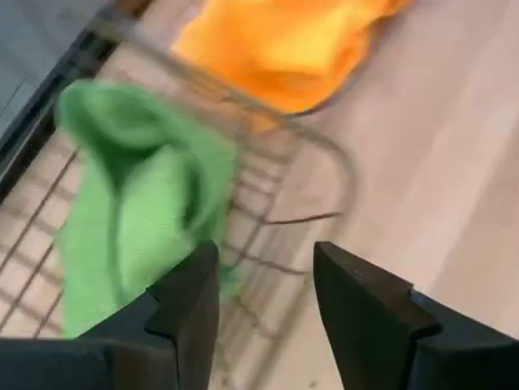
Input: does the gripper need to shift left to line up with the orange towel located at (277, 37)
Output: no
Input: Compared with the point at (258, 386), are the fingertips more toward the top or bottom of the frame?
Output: top
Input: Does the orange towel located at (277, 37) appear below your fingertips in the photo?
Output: no
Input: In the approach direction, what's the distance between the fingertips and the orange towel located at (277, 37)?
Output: 137 mm
